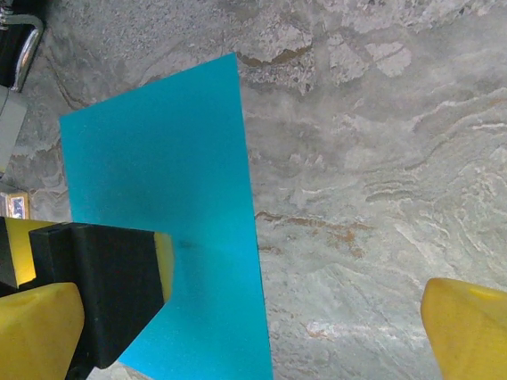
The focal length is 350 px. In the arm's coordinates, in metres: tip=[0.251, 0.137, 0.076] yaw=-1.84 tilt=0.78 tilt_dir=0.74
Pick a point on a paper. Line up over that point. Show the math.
Paper: at (155, 154)
Where the gripper would land: (350, 244)
Offset right in the picture ≈ -0.124 m
Offset up in the picture ≈ 0.036 m
Picture right, in the arm's axes = (cos(yaw), sin(yaw)) = (cos(-1.84), sin(-1.84)) = (-0.266, -0.964)
Picture up, in the arm's axes = (-sin(yaw), cos(yaw)) = (0.964, -0.266)
Move = offset right · picture right + offset up · picture up = -0.124 · (-0.266, -0.964) + 0.036 · (0.964, -0.266) = (0.068, 0.110) m
New position = tip + move = (0.251, 0.137) + (0.068, 0.110) = (0.319, 0.247) m
Distance to move = √(0.068² + 0.110²) = 0.129 m
Lined up already (within 0.02 m)? 0.129 ≥ 0.02, so no
